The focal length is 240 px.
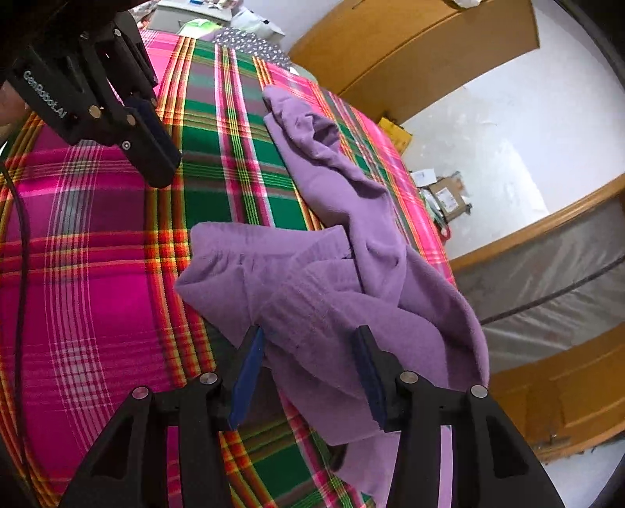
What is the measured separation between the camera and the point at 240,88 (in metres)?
0.243

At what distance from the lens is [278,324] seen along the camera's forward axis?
0.413 ft

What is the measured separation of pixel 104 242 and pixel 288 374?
0.138m

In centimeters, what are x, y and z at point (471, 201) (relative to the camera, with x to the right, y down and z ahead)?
(88.3, -37.2, 108.8)

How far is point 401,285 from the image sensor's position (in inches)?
7.44

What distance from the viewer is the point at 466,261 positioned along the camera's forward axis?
114.1cm

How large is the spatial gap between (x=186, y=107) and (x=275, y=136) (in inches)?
4.11

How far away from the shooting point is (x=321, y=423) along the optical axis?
126 millimetres

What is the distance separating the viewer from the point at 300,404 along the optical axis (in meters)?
0.128

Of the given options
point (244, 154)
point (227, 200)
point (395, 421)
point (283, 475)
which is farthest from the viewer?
point (244, 154)

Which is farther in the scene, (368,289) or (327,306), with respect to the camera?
(368,289)

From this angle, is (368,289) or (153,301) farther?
(368,289)

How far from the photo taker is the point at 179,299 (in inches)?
5.13

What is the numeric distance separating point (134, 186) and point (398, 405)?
0.633 feet

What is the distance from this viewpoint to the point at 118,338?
9.7 cm

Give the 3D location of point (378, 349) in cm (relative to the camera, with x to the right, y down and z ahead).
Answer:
(2.8, 3.4, 9.6)

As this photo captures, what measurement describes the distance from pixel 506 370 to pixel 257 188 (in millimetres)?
1798
